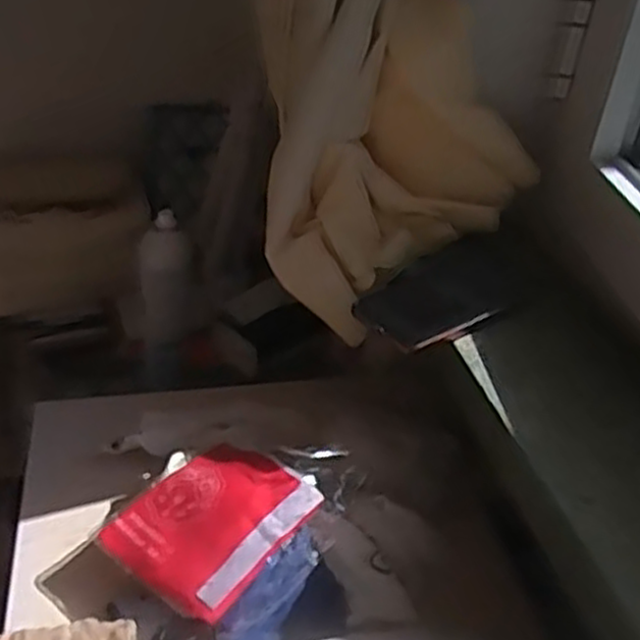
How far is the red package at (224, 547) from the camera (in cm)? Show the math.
Opposite edges: (269, 456), (149, 590)
Actual span ≈ 13.7 cm
Span in pixels = √((269 − 149)² + (590 − 456)²) = 180 px
Focal length ≈ 780 px
Depth = focal length × actual span ÷ span in pixels = 780 × 13.7 ÷ 180 = 59.4 cm
